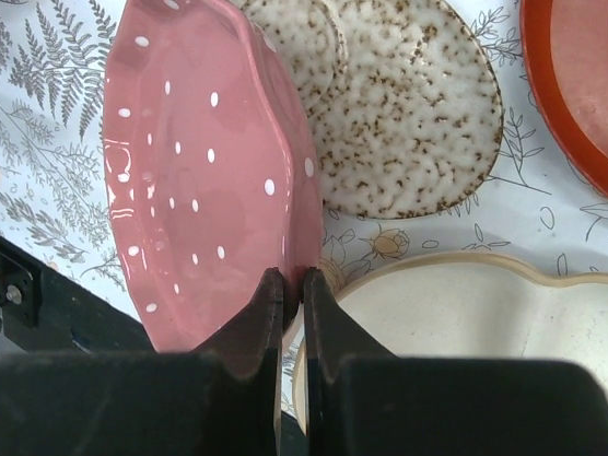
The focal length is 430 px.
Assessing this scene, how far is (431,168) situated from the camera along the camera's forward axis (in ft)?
0.673

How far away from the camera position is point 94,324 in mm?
375

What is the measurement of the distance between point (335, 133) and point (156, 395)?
20.0 cm

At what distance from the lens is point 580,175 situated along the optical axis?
0.608 feet

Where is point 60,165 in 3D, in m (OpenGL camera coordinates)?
(-0.188, 0.048, -0.328)

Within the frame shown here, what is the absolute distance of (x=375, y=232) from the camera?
23.4cm

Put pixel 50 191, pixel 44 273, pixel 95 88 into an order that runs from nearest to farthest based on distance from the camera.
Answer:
pixel 95 88
pixel 50 191
pixel 44 273

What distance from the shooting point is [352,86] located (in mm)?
210

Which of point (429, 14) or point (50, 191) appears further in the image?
point (50, 191)

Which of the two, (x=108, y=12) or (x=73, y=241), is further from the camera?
(x=73, y=241)

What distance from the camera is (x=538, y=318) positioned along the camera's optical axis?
0.580 ft

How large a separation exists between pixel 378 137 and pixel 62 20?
232 mm

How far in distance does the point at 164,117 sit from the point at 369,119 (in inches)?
4.08

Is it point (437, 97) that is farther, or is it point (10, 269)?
point (10, 269)

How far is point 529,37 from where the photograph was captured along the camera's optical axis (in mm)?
161

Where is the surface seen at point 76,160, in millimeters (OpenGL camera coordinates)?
(-172, 51, -319)

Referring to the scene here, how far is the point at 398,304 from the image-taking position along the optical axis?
241 mm

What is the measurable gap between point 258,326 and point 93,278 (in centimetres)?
31.0

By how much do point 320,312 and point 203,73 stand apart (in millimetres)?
131

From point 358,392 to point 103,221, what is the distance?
1.096 feet

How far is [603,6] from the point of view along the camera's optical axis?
0.530 feet

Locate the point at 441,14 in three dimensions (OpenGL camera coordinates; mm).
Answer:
(58, 90, -180)

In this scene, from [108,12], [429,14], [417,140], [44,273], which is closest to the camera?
[429,14]
